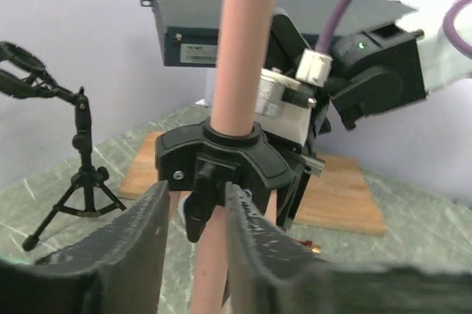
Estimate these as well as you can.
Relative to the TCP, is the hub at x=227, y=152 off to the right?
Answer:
Yes.
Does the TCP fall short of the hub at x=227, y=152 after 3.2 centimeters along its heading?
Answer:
No.
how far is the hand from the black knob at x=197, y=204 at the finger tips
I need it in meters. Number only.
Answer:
0.007
